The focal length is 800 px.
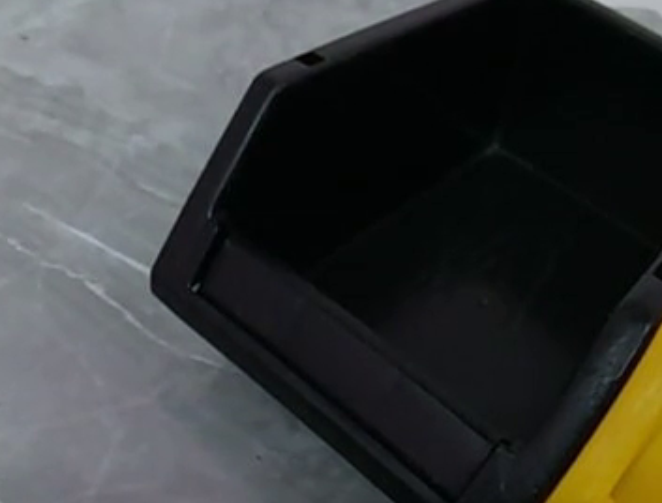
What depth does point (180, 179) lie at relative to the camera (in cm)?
29.4

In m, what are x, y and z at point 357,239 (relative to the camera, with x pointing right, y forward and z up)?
(0.009, 0.275, 0.004)

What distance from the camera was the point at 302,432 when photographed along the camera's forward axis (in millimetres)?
220

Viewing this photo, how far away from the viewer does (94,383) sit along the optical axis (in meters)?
0.22

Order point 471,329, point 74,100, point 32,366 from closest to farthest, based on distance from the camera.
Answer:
point 32,366 → point 471,329 → point 74,100

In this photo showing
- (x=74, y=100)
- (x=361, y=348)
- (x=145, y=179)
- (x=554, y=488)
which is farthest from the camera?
(x=74, y=100)

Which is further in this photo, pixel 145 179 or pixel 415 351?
pixel 145 179

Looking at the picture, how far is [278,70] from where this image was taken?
0.683 ft

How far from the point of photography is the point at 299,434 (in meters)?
0.22

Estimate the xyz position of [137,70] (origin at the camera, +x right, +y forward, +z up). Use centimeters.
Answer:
(-8.7, 34.9, 8.3)

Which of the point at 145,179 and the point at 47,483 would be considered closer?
the point at 47,483

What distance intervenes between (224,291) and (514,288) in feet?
0.36

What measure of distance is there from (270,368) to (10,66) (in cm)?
23.2

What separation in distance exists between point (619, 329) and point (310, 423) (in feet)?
0.26

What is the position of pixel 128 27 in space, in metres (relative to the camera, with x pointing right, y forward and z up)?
(-0.100, 0.379, 0.113)

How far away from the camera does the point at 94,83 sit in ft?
1.11

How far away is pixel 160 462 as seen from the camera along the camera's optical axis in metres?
0.21

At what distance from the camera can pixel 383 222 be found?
0.928 feet

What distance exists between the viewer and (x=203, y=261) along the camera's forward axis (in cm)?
20.9

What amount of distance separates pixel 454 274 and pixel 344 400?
0.09 metres

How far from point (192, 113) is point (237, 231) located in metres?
0.13

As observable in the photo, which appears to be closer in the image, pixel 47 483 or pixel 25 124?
pixel 47 483

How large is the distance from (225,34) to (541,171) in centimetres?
16.8
